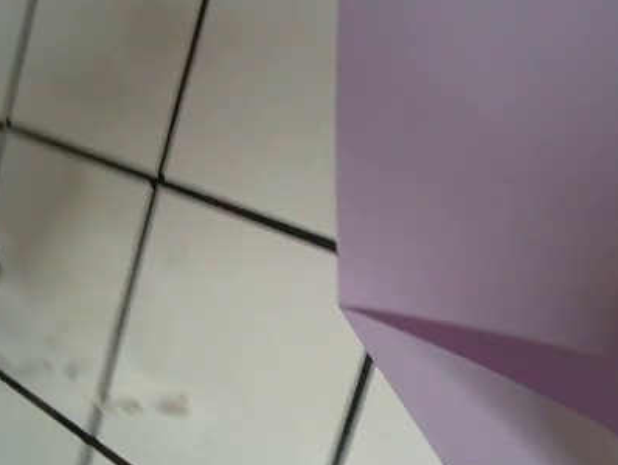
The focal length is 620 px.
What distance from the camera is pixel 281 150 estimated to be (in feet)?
0.637

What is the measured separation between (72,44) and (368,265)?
16.3 centimetres

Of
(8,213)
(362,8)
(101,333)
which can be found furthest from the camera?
(8,213)

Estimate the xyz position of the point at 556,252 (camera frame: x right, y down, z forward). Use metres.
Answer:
(0.060, 0.005, 0.143)

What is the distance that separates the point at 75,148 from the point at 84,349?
78 millimetres

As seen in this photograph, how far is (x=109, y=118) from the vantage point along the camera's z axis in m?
0.242

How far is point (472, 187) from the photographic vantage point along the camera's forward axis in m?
0.157

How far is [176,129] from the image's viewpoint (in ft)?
0.726

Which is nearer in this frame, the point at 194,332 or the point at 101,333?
the point at 194,332

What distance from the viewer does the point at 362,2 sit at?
7.19 inches

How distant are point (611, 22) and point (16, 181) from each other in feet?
0.774

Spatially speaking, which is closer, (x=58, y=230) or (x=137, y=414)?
(x=137, y=414)

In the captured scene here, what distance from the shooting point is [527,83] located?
15.2cm

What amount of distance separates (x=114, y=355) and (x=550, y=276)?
0.159 meters

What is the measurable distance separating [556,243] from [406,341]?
4.8 centimetres

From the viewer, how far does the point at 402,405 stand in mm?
163

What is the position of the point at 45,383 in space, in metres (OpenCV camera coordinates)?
(-0.104, 0.060, 0.250)

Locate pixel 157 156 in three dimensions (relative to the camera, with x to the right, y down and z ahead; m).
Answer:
(-0.053, -0.027, 0.225)

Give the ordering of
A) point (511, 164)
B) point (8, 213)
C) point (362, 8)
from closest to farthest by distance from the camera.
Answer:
point (511, 164)
point (362, 8)
point (8, 213)

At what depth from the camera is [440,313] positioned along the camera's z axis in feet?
0.522

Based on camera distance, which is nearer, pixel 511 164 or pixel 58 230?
pixel 511 164

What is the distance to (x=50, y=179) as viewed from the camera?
25.9cm

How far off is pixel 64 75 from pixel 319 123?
128 mm
